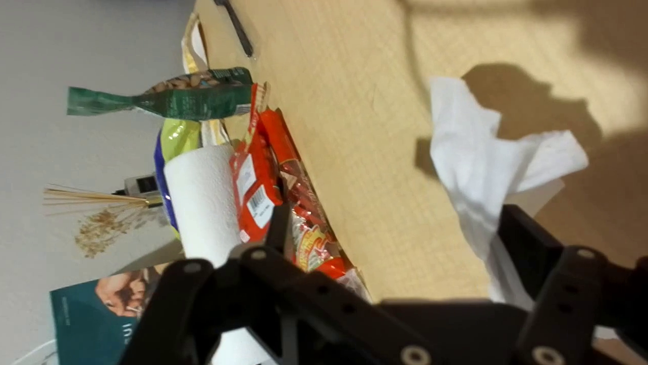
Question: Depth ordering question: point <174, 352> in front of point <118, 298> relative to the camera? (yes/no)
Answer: yes

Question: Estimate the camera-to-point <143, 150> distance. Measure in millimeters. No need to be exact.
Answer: about 830 mm

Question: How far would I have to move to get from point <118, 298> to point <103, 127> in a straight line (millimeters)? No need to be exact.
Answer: about 409 mm

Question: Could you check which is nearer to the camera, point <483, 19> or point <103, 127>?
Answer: point <483, 19>

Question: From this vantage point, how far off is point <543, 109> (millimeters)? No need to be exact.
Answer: about 193 mm

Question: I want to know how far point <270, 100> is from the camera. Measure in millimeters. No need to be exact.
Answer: about 436 mm

